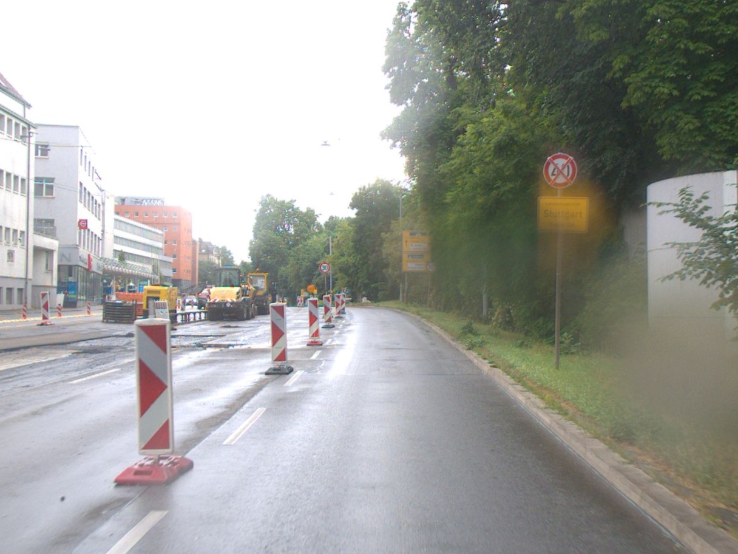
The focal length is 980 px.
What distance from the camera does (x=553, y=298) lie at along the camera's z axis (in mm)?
31775

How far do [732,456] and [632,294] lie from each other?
16642 mm

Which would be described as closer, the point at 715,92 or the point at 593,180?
the point at 715,92

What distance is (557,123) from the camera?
32.7m

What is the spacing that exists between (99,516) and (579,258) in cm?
2475

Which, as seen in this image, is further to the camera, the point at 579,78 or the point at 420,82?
the point at 420,82

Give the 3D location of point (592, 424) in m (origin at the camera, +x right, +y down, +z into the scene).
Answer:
(2.29, 1.44, 9.96)

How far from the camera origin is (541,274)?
29.0 metres

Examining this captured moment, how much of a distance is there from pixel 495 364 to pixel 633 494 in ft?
35.0

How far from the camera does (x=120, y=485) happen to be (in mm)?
7842

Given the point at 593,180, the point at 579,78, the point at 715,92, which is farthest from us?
the point at 593,180

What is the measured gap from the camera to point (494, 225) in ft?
97.2

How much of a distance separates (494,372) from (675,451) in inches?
371

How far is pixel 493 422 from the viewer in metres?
11.5

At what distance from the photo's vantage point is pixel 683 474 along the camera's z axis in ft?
23.1

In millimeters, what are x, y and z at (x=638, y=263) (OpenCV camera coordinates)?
(6926, -318, 24918)

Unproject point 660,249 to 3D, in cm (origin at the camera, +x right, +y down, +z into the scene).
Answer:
(680, -62, 2267)

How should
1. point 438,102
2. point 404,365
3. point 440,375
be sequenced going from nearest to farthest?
point 440,375 < point 404,365 < point 438,102

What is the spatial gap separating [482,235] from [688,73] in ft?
32.3

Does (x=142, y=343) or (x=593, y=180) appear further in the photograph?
(x=593, y=180)

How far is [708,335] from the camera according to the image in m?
21.1

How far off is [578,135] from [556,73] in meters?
4.99

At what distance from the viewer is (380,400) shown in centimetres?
1359
